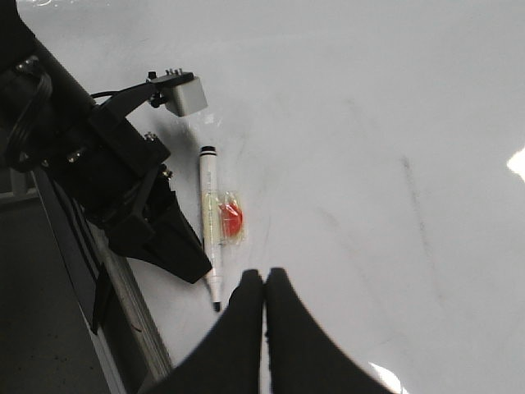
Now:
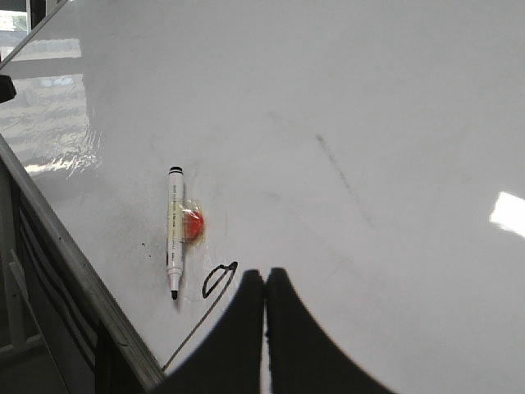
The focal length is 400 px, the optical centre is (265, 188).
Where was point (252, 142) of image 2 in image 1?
[318, 134]
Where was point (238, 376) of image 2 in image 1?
on the gripper
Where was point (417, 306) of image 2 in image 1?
out of view
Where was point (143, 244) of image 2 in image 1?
hidden
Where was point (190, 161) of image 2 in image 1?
[237, 131]
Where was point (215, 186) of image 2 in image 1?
[262, 177]
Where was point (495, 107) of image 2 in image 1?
out of view
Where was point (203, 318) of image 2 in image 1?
hidden
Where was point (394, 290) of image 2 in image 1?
[446, 391]
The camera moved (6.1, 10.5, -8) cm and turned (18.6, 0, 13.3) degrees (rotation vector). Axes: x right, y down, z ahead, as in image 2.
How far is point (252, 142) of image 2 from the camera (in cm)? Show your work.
Match in image 1: (318, 134)
Lens distortion: small
With the camera's turn undone = (318, 134) rotated by (-18.6, 0, -13.3) degrees = (319, 253)
Parallax in y = 253 - 142 = 111 px
Pixels from centre = 253 - 188 = 65 px
Depth = (focal length × move down - pixels from centre × move ahead) / parallax = (400 × 10.5 - 65 × (-8)) / 111 = (4200 - (-520)) / 111 = 4720 / 111 = 42.5 cm
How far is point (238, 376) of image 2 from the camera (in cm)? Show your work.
Match in image 1: it moves with the camera, so can't triangulate
Estimated depth ≈ 6.4 cm
